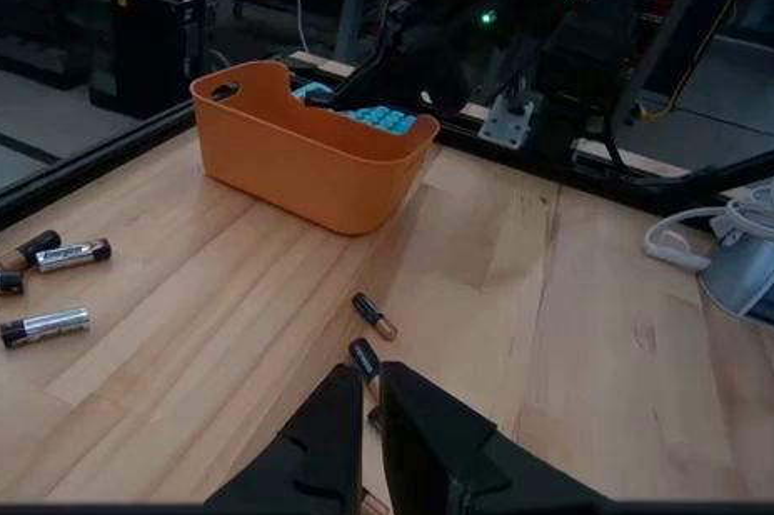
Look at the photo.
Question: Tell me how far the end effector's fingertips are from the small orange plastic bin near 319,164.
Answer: 0.34 m

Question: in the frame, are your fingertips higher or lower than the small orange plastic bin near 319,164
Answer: lower

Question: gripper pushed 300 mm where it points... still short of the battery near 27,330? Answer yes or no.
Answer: no

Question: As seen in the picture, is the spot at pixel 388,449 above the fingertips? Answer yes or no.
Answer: no

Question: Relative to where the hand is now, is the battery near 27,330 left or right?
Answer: left

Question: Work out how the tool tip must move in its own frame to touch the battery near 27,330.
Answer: left by 0.18 m, down by 0.07 m, forward by 0.19 m

